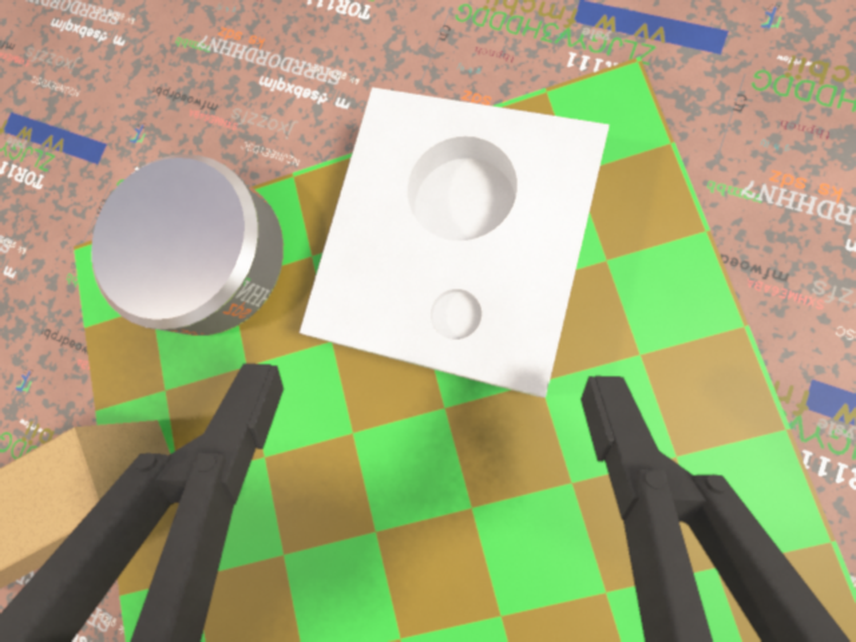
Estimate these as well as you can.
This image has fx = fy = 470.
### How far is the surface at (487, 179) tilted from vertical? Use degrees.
around 90 degrees

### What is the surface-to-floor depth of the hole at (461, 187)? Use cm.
around 1.9 centimetres

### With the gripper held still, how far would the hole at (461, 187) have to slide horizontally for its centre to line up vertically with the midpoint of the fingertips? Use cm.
around 8.2 centimetres

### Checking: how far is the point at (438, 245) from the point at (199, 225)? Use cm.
around 11.1 centimetres

